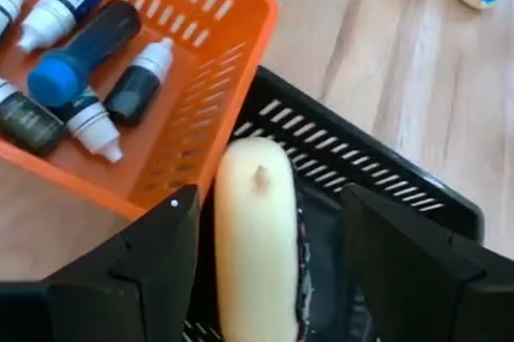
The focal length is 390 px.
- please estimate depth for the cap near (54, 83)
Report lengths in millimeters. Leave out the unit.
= 143
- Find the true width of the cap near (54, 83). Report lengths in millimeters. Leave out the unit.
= 17
